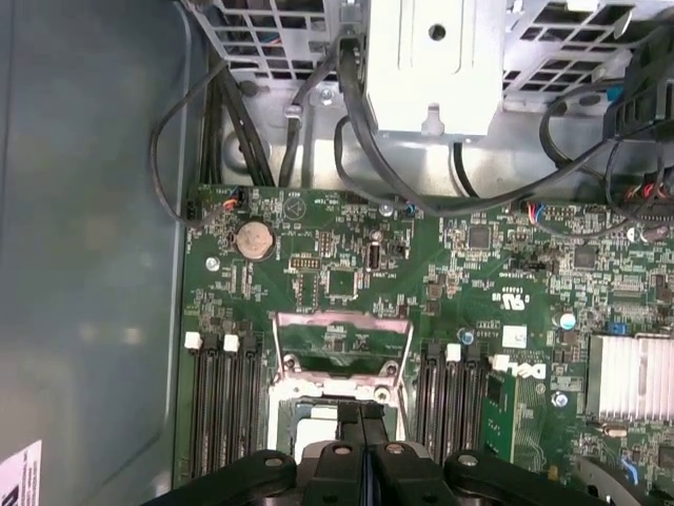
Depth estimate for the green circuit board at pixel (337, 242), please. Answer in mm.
231
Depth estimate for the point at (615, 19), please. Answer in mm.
163
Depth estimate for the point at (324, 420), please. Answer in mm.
223
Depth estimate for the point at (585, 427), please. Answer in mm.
226
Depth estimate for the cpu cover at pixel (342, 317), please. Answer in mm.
229
